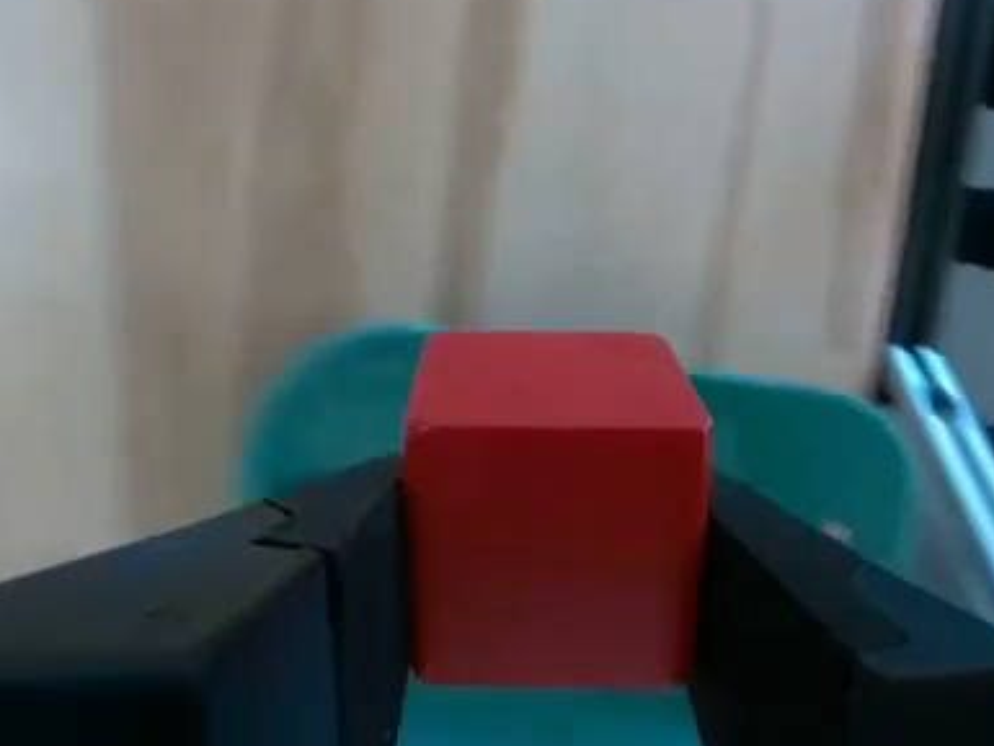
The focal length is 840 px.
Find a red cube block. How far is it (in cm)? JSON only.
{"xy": [553, 499], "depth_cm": 8.4}
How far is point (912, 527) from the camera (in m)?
0.211
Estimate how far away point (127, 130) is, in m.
0.200
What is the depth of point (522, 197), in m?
0.230
